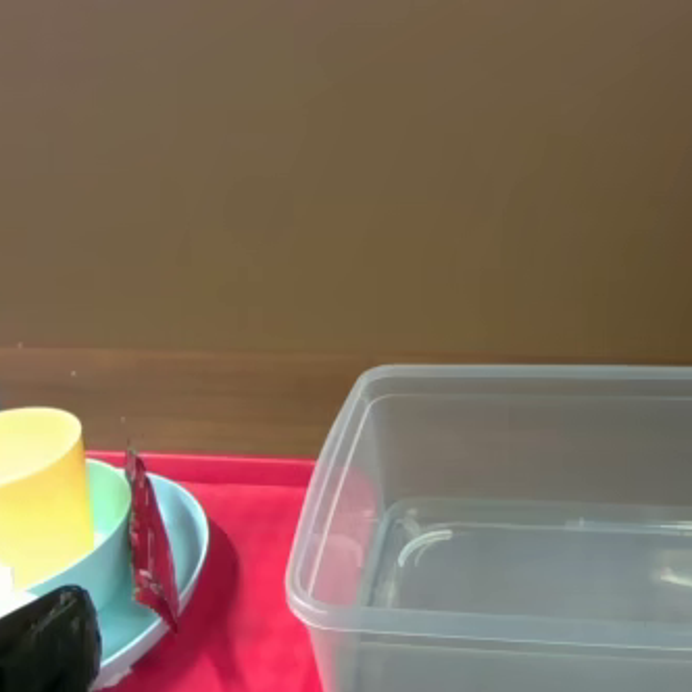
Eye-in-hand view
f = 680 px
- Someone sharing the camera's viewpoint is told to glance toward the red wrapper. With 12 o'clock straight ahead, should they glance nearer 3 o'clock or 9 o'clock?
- 9 o'clock
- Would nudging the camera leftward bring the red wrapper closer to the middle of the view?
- yes
